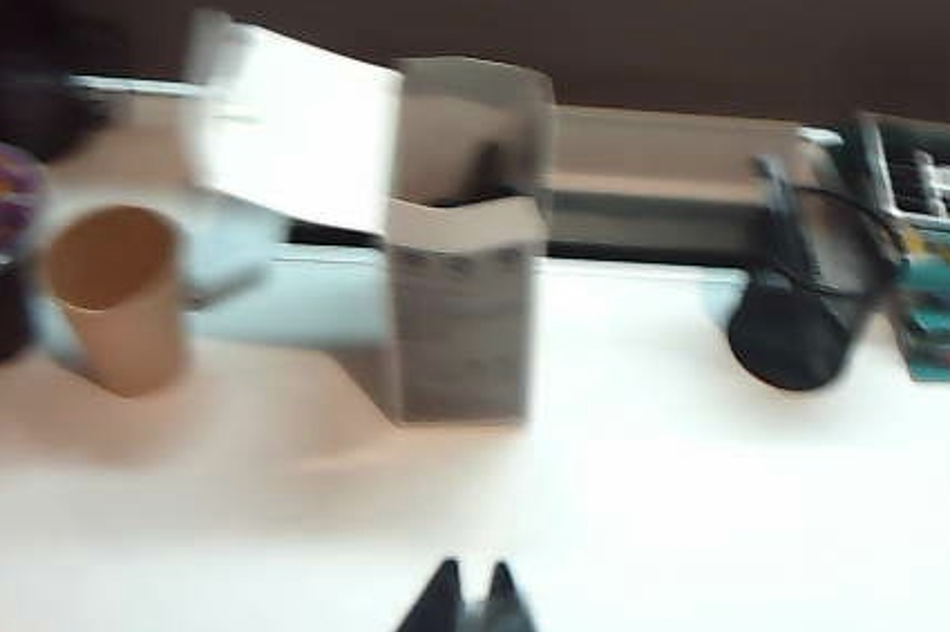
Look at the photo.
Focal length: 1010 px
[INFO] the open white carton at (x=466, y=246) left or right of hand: Left.
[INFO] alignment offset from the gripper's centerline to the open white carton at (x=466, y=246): 4.4 centimetres to the left and 17.8 centimetres down.
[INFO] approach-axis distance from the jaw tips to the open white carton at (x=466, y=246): 34.6 centimetres.
